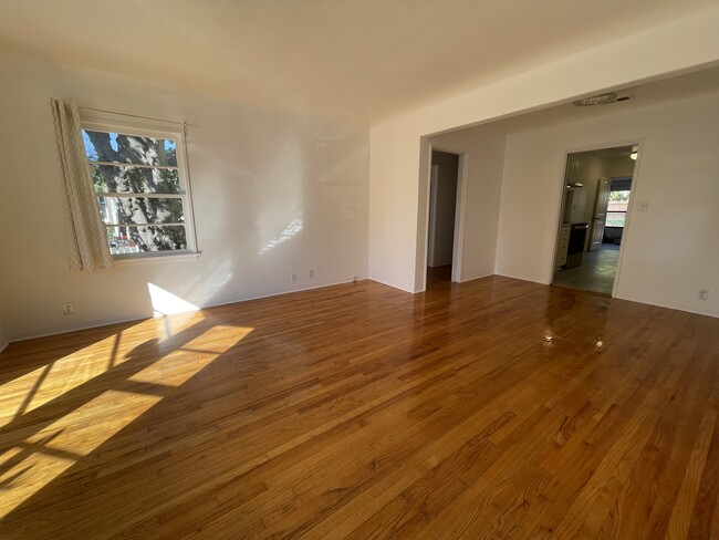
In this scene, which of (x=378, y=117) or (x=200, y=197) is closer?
(x=200, y=197)

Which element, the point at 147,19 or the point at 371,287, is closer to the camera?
the point at 147,19

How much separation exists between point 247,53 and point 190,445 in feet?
9.89

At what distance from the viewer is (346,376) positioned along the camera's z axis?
2.33 metres

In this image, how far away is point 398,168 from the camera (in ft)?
14.6

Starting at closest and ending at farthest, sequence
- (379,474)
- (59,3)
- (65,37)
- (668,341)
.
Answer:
(379,474) < (59,3) < (65,37) < (668,341)

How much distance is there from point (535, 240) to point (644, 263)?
1.44 m

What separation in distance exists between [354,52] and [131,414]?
3.21m

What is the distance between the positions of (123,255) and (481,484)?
13.3ft

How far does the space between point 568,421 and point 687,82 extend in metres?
3.76

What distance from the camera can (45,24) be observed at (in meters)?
2.17

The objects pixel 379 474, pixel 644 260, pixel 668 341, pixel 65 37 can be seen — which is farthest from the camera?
pixel 644 260

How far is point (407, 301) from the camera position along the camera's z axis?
13.6 feet

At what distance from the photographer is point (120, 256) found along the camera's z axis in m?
3.35

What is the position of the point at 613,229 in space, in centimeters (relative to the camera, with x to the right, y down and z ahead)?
(870, -138, 1005)

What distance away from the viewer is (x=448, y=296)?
4441 mm

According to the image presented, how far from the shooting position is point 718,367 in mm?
2455

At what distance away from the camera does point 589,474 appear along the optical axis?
149 cm

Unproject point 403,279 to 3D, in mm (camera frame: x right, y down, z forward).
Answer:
(696, 150, 4672)

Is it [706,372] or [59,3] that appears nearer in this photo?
[59,3]

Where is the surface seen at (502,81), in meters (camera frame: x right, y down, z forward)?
(1.44, -1.90, 2.95)

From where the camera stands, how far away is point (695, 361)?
2559 mm

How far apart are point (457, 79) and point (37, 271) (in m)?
4.62
